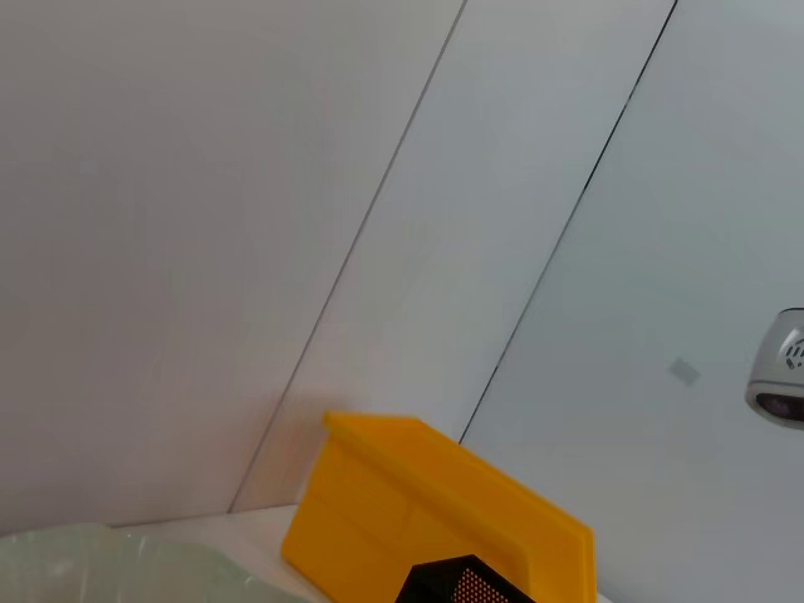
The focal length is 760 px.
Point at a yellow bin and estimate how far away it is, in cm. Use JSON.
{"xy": [397, 499], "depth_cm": 53.7}
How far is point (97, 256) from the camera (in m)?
0.426
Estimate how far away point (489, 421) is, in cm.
95.5
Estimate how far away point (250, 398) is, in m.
0.586
